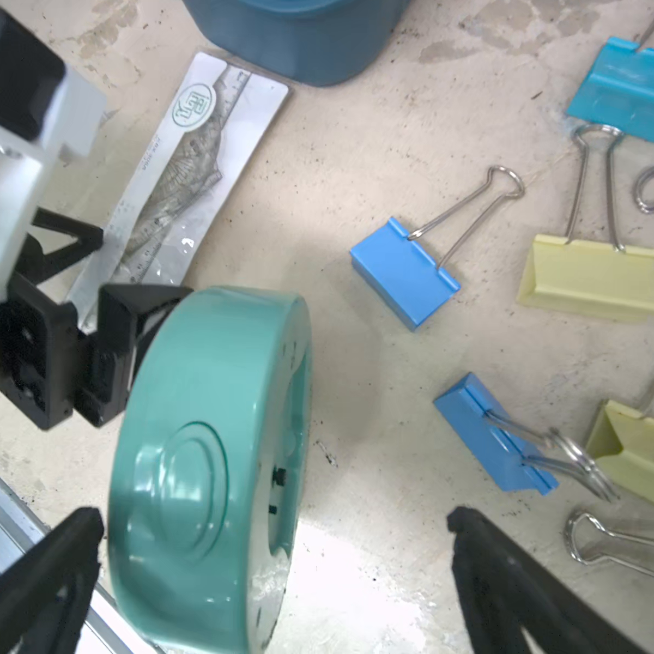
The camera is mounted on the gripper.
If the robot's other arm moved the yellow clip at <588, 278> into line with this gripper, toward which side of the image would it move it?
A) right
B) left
B
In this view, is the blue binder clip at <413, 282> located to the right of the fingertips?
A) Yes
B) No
A
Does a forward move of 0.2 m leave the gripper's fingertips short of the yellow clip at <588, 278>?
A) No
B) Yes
A
